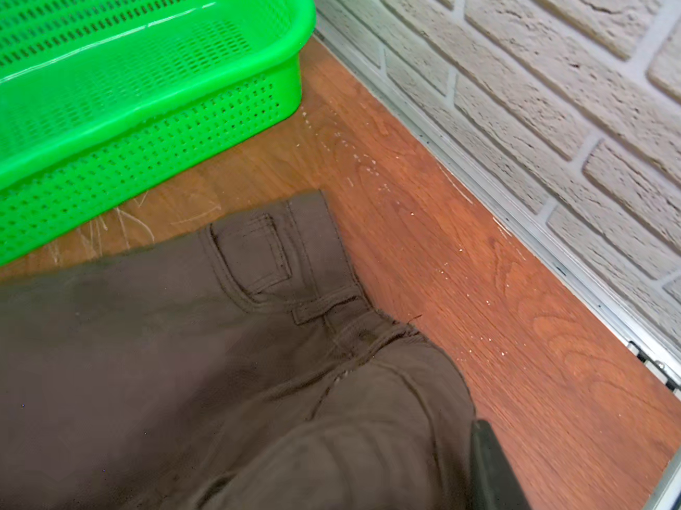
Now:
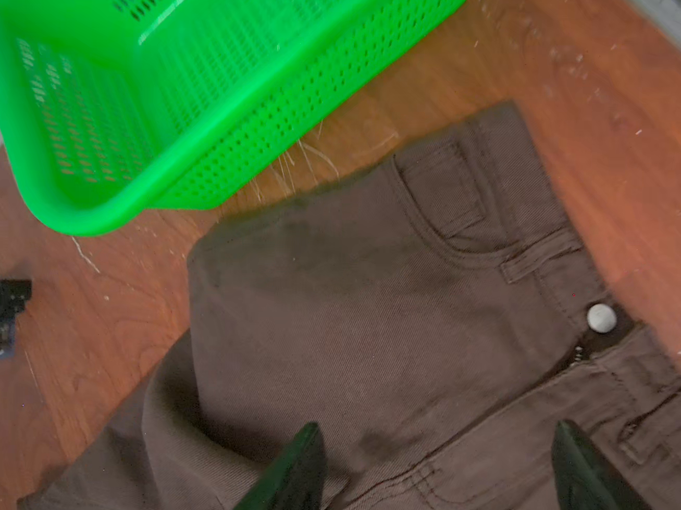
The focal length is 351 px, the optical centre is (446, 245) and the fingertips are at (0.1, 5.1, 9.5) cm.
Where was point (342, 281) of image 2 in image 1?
[128, 330]
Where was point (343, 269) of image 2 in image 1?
[132, 320]
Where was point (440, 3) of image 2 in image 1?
[265, 111]
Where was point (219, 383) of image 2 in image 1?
out of view
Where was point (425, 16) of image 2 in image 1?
[251, 119]
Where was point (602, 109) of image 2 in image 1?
[388, 196]
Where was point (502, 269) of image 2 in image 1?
[293, 313]
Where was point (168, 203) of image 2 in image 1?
out of view
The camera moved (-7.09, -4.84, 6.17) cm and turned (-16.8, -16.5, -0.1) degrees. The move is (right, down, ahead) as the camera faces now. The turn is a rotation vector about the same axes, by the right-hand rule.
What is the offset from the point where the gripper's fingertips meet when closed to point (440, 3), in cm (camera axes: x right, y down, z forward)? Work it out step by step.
Same point in image 1: (265, 111)
Lens distortion: small
Corrected for the turn = (265, 111) rotated by (16.8, 16.5, 0.1) degrees = (361, -3)
Disparity in x = 361 - 440 = -79 px
Pixels from centre = 361 - 446 = -85 px
Depth = (focal length * move right - pixels from centre * move ahead) / disparity = (351 * (-7.09) - (-85) * 6.17) / (-79) = (-2488.59 - (-524.45)) / (-79) = -1964.14 / (-79) = 24.9 cm
Right of the camera: about -0.4 cm
Down from the camera: about -16.1 cm
Offset = (right, down, depth) - fingertips = (-0.4, -16.1, 24.9) - (0.1, 5.1, 9.5) = (-0.5, -21.2, 15.4) cm
Between the fingers? no
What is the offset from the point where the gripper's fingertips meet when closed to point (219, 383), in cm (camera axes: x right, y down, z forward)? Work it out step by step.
Same point in image 1: out of view, so can't triangulate
Depth: about 24.8 cm
Right of the camera: about -16.0 cm
Down from the camera: about 9.1 cm
Offset = (right, down, depth) - fingertips = (-16.0, 9.1, 24.8) - (0.1, 5.1, 9.5) = (-16.1, 4.0, 15.3) cm
Between the fingers? no
